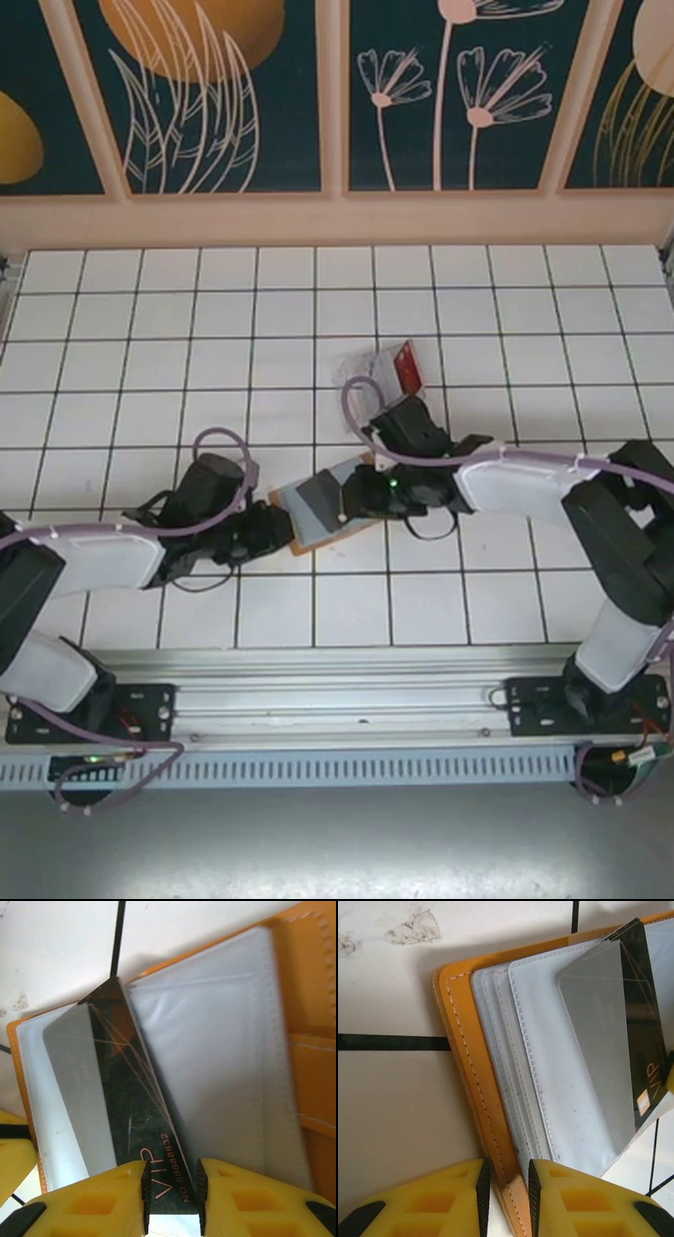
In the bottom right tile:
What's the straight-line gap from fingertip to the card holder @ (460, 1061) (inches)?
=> 1.6 in
